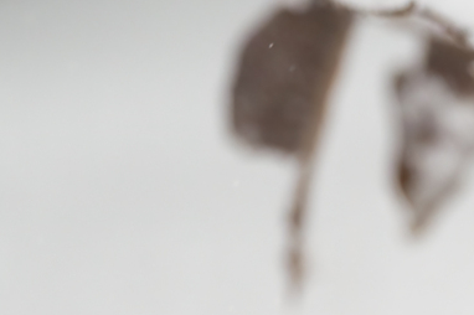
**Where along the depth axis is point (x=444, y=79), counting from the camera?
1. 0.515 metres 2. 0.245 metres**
1

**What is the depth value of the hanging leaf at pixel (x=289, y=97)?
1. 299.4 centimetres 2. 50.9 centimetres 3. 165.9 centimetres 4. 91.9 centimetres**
2

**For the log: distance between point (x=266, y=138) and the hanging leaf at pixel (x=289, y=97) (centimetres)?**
1.5 centimetres.

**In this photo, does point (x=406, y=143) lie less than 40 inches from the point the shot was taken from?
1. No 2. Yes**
2

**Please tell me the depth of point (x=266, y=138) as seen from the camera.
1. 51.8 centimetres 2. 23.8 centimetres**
1

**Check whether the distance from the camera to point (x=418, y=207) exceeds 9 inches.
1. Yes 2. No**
1

